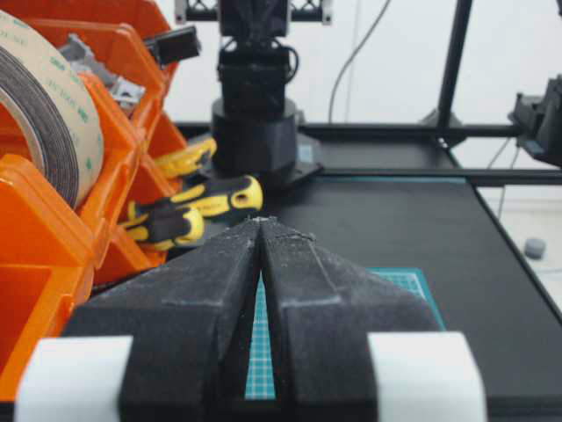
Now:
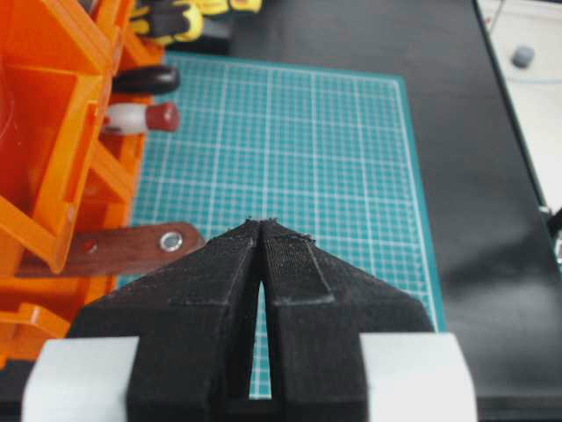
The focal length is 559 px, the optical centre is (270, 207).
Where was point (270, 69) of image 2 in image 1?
hidden
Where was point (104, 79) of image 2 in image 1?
[83, 271]
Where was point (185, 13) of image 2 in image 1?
[185, 215]
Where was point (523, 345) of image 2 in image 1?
out of view
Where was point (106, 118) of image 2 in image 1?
hidden
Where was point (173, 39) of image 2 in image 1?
[173, 243]
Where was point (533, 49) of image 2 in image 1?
[543, 240]
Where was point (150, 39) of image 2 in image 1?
[149, 245]
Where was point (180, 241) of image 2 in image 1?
out of view
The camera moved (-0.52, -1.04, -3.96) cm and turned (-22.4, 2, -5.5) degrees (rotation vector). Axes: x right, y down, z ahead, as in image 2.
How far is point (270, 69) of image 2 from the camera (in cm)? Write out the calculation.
In image 1: hidden, so can't triangulate
Depth by eye ~ 67.8 cm
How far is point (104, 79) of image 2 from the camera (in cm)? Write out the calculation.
In image 1: (83, 271)
Lens distortion: small
With the camera's turn undone = (83, 271) rotated by (22.4, -2, 5.5) degrees = (58, 27)
Disparity in y = 27 - 79 = -52 px
Pixels from centre = 27 - 207 = -180 px
Depth = (focal length * move down - pixels from centre * move ahead) / disparity = (559 * (-1.04) - (-180) * (-3.96)) / (-52) = (-581.36 - 712.8) / (-52) = -1294.16 / (-52) = 24.9 cm
